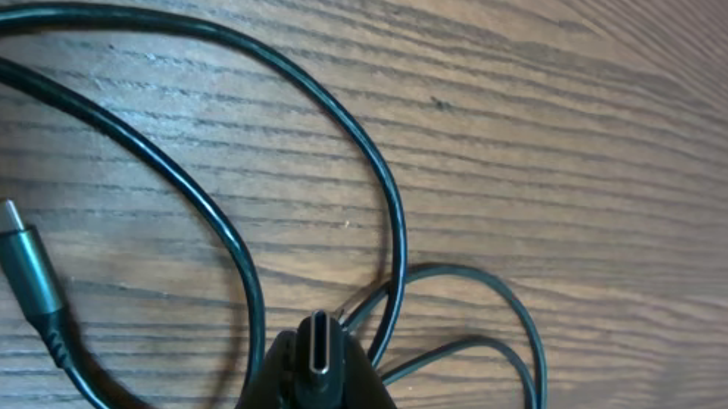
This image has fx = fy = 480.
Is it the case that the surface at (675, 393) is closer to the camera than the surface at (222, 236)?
No
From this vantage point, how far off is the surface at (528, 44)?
20.4 cm
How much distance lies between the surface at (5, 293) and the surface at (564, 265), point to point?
22.7 cm
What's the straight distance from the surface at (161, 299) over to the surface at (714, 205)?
35.1 cm
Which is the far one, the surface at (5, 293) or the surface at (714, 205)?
The surface at (714, 205)
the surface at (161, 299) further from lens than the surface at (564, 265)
No
